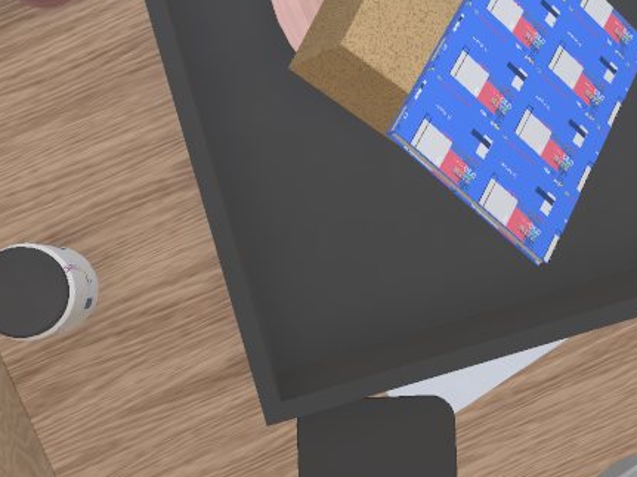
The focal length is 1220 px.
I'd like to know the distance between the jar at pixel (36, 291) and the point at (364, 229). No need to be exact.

27 cm

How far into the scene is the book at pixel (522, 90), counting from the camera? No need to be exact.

81 cm

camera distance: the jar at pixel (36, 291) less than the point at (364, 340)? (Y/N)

Y

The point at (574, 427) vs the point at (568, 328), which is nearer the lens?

the point at (568, 328)

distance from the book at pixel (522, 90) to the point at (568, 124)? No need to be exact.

4 cm

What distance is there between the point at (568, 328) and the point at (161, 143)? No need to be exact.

38 cm

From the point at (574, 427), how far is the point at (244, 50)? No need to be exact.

40 cm

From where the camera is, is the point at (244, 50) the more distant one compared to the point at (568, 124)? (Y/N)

Y

